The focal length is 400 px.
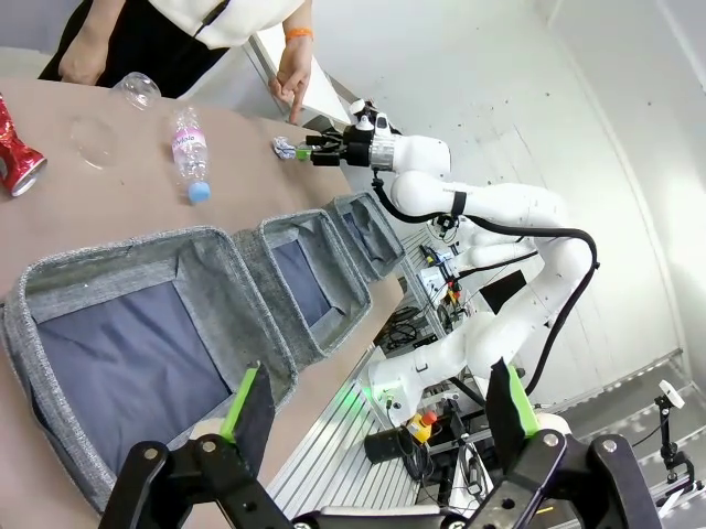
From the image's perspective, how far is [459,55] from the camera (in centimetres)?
343.2

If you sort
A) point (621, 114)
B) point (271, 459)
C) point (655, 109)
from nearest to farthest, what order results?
point (271, 459) < point (655, 109) < point (621, 114)

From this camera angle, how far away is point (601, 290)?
3453 millimetres

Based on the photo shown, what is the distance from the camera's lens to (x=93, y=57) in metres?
0.509

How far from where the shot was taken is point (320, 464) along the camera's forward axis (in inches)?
30.15

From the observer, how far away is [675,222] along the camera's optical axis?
2537mm

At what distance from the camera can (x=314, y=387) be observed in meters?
0.644

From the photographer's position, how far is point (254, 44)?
117.1 cm

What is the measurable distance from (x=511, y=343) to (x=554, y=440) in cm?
88.6

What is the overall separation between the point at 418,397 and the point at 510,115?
3.239m

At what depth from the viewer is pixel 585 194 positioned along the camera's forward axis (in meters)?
3.332

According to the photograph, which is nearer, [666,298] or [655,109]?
[655,109]

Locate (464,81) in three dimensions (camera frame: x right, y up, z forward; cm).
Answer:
(104.2, 183.5, 348.4)

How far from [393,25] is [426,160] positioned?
287.7cm

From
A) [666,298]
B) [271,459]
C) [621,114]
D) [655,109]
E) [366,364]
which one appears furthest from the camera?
[666,298]

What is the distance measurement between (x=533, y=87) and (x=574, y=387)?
3112 mm

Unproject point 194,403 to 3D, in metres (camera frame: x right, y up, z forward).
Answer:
(-0.183, -0.150, 0.408)

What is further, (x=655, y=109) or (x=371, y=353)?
(x=655, y=109)

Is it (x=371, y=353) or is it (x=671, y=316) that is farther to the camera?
(x=671, y=316)

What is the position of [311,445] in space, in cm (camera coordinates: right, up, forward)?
(-9.4, -36.3, 77.3)

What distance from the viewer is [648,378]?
3321 millimetres

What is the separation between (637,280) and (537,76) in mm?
2220

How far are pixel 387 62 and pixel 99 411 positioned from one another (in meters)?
3.899
